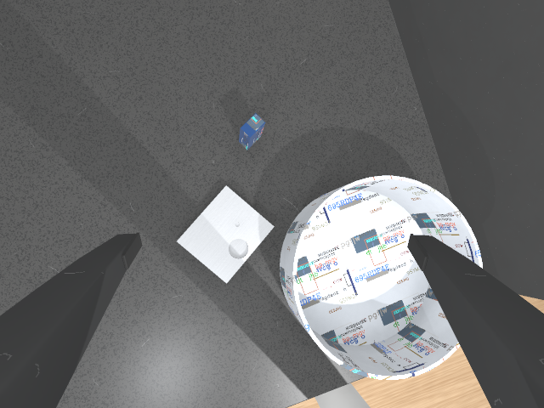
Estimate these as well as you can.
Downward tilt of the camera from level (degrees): 81
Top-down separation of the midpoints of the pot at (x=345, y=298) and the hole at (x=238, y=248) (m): 0.187
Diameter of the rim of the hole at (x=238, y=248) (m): 0.028
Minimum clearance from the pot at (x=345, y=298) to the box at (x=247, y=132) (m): 0.123
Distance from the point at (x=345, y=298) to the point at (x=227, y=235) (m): 0.203
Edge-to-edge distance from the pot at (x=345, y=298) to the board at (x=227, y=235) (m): 0.023
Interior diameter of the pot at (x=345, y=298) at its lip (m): 0.237
